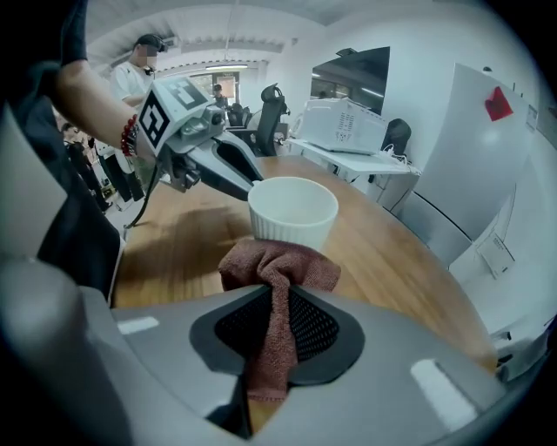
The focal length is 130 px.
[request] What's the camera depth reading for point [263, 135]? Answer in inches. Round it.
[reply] 50
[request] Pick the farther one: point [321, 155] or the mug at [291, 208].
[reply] point [321, 155]
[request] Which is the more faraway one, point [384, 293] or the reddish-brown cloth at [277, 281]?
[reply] point [384, 293]
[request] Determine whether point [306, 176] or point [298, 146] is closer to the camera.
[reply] point [306, 176]
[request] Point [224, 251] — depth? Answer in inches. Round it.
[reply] 7
